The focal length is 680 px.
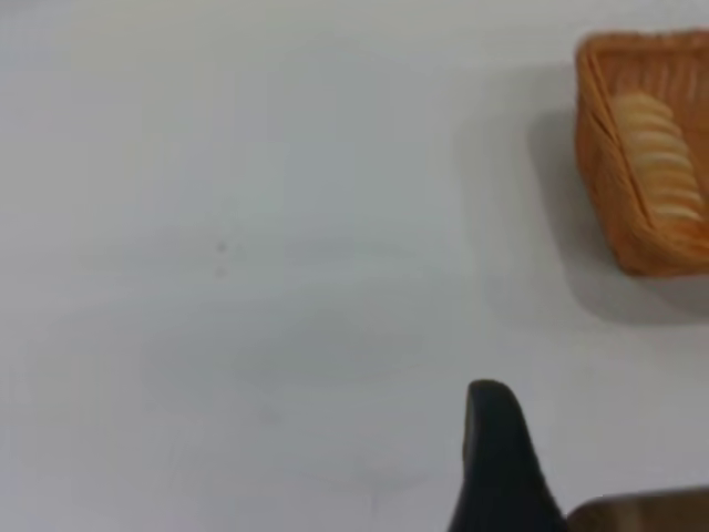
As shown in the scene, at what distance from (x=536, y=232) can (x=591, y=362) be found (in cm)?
11.0

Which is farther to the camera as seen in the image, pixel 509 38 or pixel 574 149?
pixel 509 38

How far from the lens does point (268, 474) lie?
1.371ft

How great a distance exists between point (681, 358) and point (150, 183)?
40.6cm

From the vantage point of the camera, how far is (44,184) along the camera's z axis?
515 millimetres

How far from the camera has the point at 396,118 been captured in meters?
0.571

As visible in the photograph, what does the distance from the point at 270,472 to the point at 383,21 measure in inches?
16.46

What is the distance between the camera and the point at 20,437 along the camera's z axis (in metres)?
0.421

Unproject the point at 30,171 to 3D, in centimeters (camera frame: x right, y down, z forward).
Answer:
(-25.1, -7.8, 52.0)

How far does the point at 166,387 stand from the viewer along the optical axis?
0.442 meters

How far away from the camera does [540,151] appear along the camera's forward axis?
0.562m

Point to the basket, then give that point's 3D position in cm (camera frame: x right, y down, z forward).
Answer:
(620, 211), at (17.0, -4.2, 44.9)

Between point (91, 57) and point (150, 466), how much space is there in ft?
1.176

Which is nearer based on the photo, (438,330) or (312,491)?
(312,491)

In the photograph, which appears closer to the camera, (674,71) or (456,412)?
(456,412)

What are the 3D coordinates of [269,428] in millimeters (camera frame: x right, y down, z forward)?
(-59, 98, 432)

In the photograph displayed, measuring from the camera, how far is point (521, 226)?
0.523 meters

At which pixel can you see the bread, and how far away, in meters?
[659, 155], 0.484 meters

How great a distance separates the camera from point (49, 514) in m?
0.400
